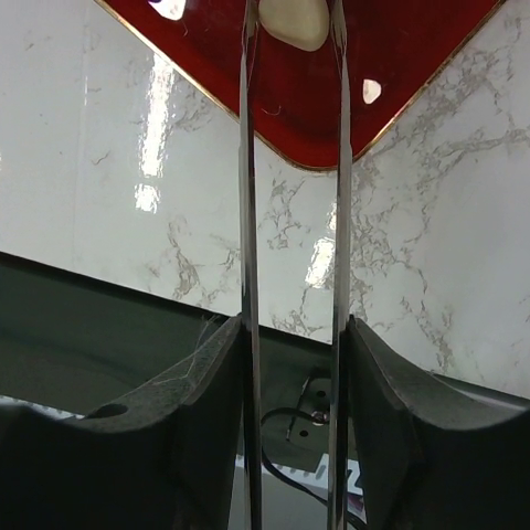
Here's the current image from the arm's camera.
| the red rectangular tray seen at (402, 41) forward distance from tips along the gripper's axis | 13 cm |
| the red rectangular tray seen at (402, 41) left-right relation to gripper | right |
